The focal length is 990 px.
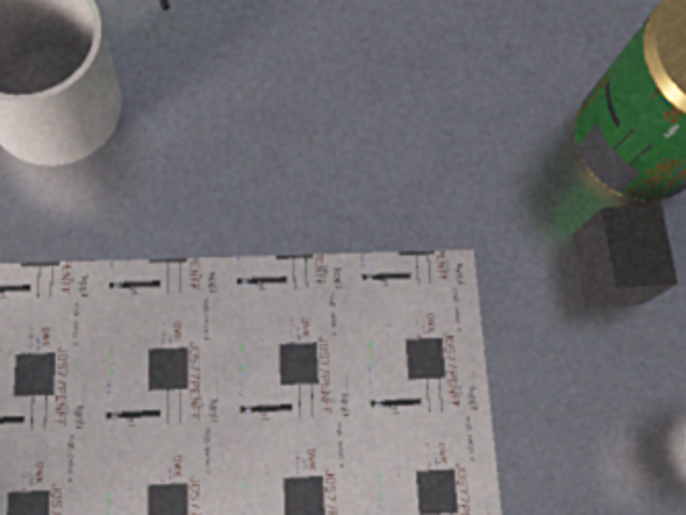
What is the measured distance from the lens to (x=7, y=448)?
0.478m

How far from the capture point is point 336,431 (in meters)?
0.494

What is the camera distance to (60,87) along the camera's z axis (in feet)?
1.447

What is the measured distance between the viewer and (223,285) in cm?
50.8

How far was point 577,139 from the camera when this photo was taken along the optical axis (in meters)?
0.540

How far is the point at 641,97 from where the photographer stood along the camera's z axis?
459 millimetres
